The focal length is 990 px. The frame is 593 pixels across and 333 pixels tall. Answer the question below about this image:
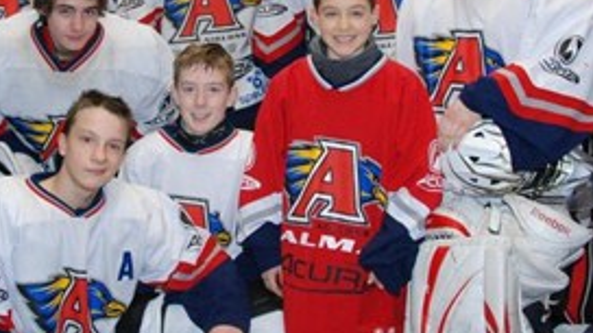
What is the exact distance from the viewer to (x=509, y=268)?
209 centimetres

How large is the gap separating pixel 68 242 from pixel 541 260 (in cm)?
104

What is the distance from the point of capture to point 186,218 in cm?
234

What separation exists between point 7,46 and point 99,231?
0.71m

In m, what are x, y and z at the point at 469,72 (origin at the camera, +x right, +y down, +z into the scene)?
(0.41, -0.22, 2.34)

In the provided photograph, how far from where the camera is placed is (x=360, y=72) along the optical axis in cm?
221

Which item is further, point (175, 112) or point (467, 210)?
point (175, 112)

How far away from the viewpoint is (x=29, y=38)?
102 inches

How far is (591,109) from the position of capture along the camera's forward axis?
220 cm

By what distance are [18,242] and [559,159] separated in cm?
122

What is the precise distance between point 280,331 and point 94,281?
0.47 meters

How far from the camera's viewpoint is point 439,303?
2141 millimetres

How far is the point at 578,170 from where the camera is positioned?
93.1 inches

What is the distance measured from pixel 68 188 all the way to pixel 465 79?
0.95m

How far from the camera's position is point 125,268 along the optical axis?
223 cm

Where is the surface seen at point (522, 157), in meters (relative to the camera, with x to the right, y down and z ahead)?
(0.49, -0.02, 2.18)

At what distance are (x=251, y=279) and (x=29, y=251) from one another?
617mm

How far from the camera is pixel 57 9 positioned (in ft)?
8.18

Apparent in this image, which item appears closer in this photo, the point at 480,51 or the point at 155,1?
the point at 480,51

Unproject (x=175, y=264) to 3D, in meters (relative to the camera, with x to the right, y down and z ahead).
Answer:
(-0.27, 0.22, 2.23)

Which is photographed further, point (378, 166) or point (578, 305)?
point (578, 305)
